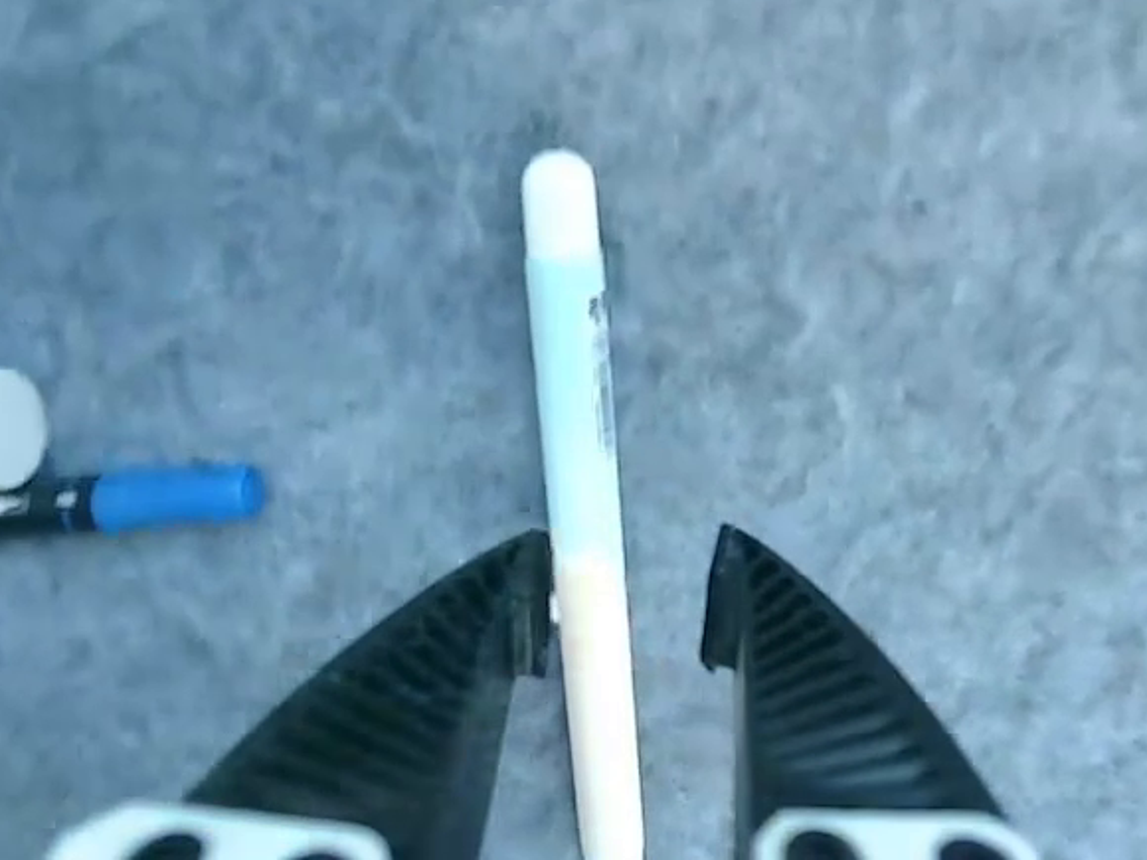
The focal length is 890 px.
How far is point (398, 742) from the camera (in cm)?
8.8
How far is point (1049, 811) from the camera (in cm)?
17.2
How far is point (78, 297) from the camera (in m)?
0.149
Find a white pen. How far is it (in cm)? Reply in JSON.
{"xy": [564, 309], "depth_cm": 13.6}
